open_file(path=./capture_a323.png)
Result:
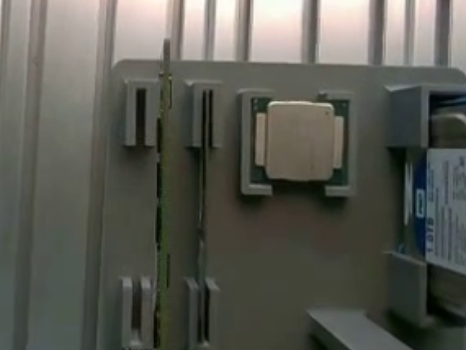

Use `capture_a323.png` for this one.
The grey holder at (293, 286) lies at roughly 382 millimetres from the camera.
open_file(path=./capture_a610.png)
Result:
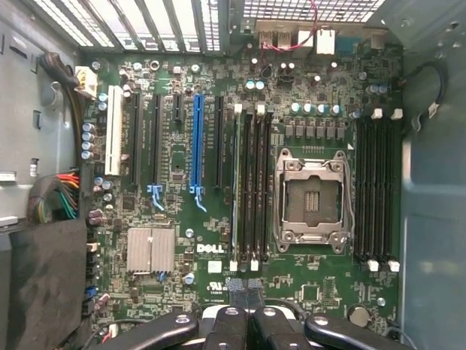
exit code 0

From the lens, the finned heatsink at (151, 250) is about 287 millimetres away.
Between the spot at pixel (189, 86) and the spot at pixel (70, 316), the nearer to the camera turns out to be the spot at pixel (70, 316).
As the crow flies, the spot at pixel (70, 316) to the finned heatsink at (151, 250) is 85 millimetres.
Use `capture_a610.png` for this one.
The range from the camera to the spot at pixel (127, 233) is 296 millimetres.
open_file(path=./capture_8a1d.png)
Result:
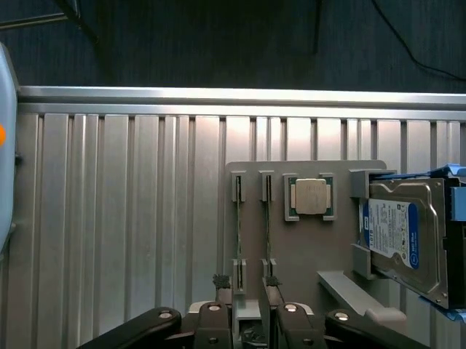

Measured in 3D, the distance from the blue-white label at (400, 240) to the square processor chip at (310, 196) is 109 millimetres.
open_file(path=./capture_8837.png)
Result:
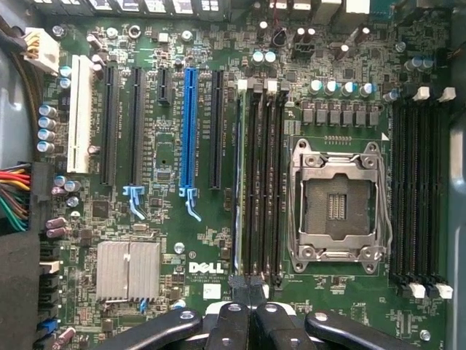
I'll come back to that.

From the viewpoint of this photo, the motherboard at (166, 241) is 223 millimetres away.
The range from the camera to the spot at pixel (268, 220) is 223 millimetres.
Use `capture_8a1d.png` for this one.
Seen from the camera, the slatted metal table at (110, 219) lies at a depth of 370 millimetres.
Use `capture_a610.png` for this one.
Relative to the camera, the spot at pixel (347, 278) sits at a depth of 301 millimetres.
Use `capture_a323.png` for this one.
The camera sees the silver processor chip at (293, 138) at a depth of 364 millimetres.
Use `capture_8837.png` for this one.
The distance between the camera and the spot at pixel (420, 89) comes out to 212 millimetres.
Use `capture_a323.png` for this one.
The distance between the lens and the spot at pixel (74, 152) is 363 millimetres.
